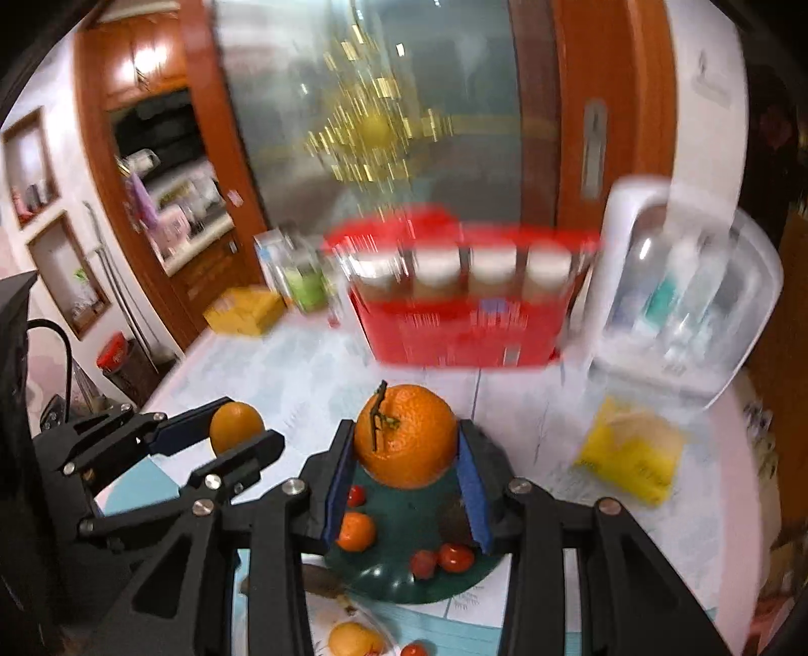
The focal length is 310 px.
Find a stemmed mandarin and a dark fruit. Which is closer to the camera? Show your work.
Stemmed mandarin: pixel (404, 429), depth ≈ 10.1 cm
Dark fruit: pixel (455, 525), depth ≈ 26.3 cm
Compare the depths: 10.1 < 26.3
Closer to the camera: stemmed mandarin
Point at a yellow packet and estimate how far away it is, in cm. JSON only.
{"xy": [631, 458], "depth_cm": 26.1}
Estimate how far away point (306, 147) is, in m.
0.47
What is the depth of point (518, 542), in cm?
6.4
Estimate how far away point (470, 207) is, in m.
0.49
